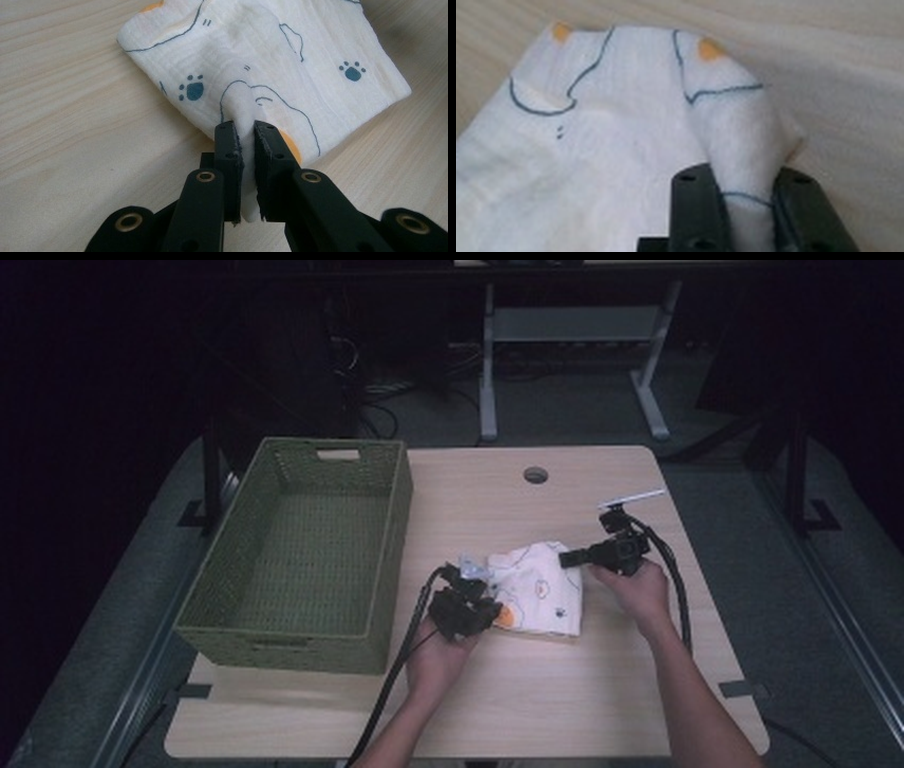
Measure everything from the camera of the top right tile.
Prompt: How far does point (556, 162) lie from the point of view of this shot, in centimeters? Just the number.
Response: 16.3

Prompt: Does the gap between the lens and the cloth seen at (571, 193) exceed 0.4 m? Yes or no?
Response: no

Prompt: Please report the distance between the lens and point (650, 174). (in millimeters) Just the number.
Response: 134

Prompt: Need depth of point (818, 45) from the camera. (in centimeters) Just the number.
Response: 15.5

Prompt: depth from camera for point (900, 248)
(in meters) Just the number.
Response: 0.125

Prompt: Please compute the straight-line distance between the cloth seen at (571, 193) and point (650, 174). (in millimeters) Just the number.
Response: 30

